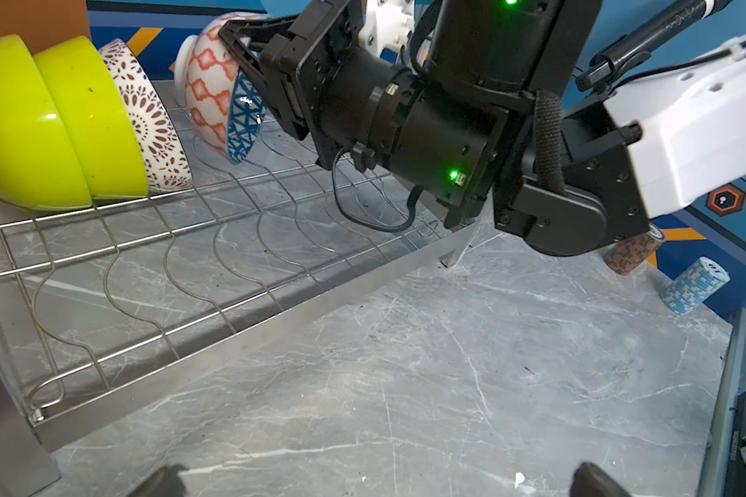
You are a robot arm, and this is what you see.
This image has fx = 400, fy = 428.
(1) Would swinging the camera left bring the dish rack at (120,297) closer to the middle of the image?
Solution: yes
(2) Pushing the dish rack at (120,297) rightward: does that bring it nearer the image centre?
Solution: yes
(3) If we cropped this photo down to only its left half, would the red-white patterned bowl at (164,156) still be in it?
Solution: yes
